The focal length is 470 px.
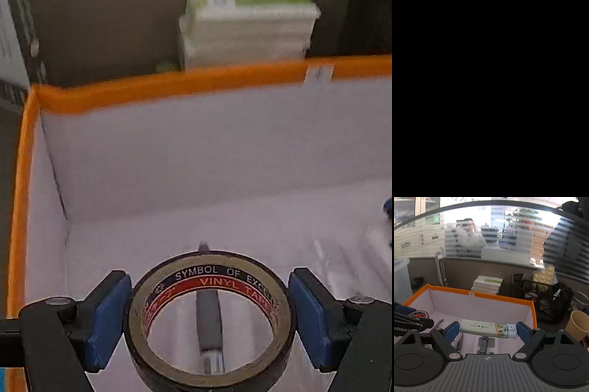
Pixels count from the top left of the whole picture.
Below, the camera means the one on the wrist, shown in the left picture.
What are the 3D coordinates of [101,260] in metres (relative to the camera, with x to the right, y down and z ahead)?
(-0.055, 0.037, 0.267)

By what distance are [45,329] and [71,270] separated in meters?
0.177

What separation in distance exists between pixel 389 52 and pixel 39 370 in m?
0.332

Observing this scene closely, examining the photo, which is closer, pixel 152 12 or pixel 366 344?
pixel 366 344

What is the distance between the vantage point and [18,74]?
0.318 metres

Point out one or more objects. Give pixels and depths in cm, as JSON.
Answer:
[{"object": "pen-like stick", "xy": [208, 323], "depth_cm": 21.4}, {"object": "orange-rimmed box", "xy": [338, 67], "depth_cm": 22.6}]

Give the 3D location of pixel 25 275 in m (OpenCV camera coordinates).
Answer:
(-0.061, 0.029, 0.159)

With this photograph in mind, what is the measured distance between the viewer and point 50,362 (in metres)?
0.078

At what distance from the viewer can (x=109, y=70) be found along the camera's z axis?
1.283 feet

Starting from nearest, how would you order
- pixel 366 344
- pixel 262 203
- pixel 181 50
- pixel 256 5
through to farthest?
pixel 366 344, pixel 262 203, pixel 256 5, pixel 181 50

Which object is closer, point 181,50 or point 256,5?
point 256,5

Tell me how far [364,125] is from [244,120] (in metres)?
0.077

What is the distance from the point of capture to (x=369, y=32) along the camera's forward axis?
1.073 feet

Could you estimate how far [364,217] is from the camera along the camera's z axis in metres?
0.287

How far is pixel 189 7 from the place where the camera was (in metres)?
0.348

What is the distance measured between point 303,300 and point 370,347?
3.8cm

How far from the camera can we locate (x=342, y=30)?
36.7 cm

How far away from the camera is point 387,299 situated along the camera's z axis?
0.811ft
